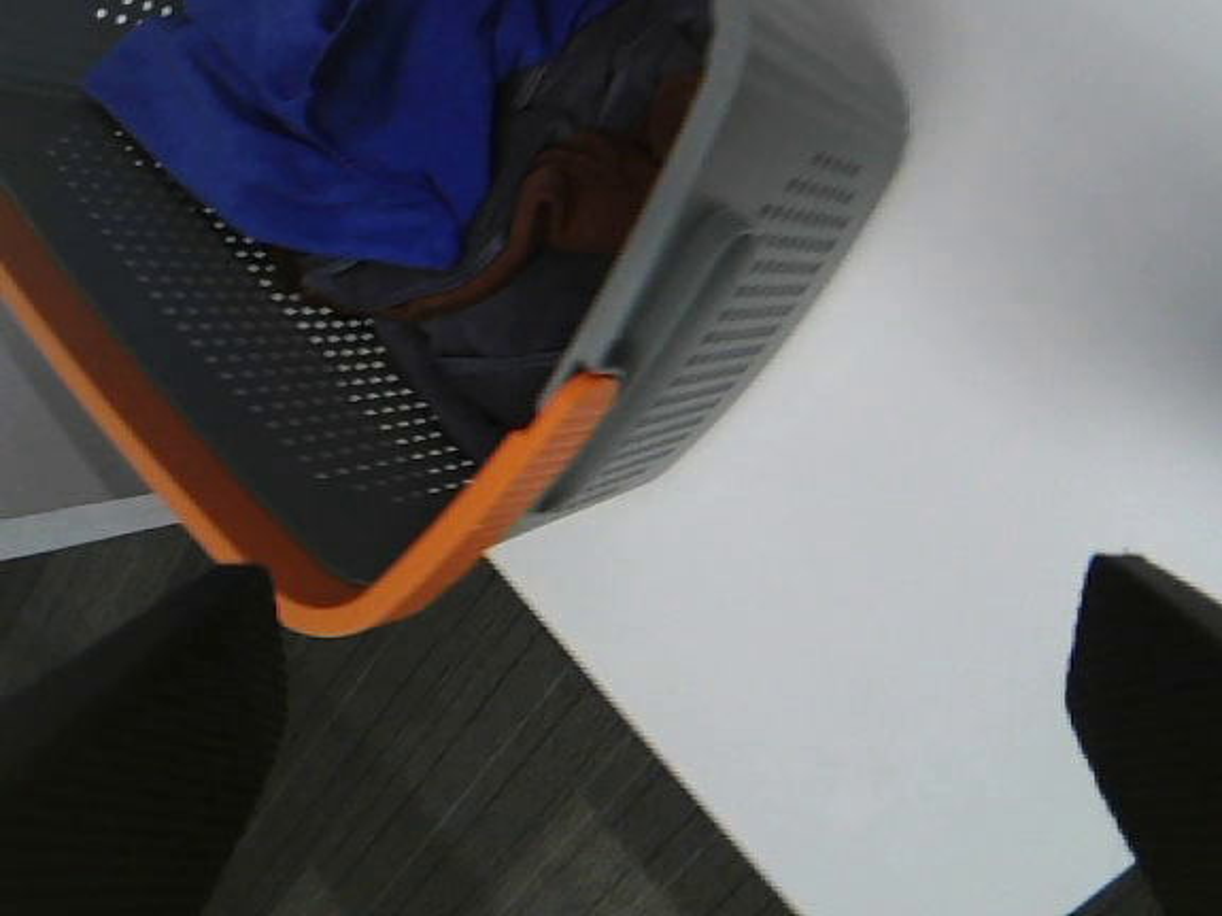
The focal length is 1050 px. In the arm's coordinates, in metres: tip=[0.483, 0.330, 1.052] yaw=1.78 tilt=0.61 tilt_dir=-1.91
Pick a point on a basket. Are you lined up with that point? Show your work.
Basket: at (723, 258)
Spot straight below the gripper: (1090, 406)
Offset right in the image ≈ -0.089 m
Offset up in the image ≈ 0.052 m
Image right, in the arm's axes = (cos(yaw), sin(yaw)) = (cos(1.78), sin(1.78)) = (-0.208, 0.978)
Image up, in the arm's axes = (-sin(yaw), cos(yaw)) = (-0.978, -0.208)
Move = offset right * image right + offset up * image up = -0.089 * (-0.208, 0.978) + 0.052 * (-0.978, -0.208) = (-0.032, -0.098) m
New position = tip + move = (0.483, 0.330) + (-0.032, -0.098) = (0.451, 0.232) m
Distance to move = sqrt((-0.032)^2 + (-0.098)^2) = 0.103 m
Lined up (within 0.02 m)? 0.103 >= 0.02, so no
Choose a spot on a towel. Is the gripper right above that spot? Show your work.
Towel: at (385, 69)
Spot straight below the gripper: (1090, 406)
Offset right in the image ≈ -0.267 m
Offset up in the image ≈ 0.131 m
Image right, in the arm's axes = (cos(yaw), sin(yaw)) = (cos(1.78), sin(1.78)) = (-0.208, 0.978)
Image up, in the arm's axes = (-sin(yaw), cos(yaw)) = (-0.978, -0.208)
Move = offset right * image right + offset up * image up = -0.267 * (-0.208, 0.978) + 0.131 * (-0.978, -0.208) = (-0.073, -0.288) m
New position = tip + move = (0.483, 0.330) + (-0.073, -0.288) = (0.410, 0.042) m
Distance to move = sqrt((-0.073)^2 + (-0.288)^2) = 0.297 m
Lined up (within 0.02 m)? 0.297 >= 0.02, so no
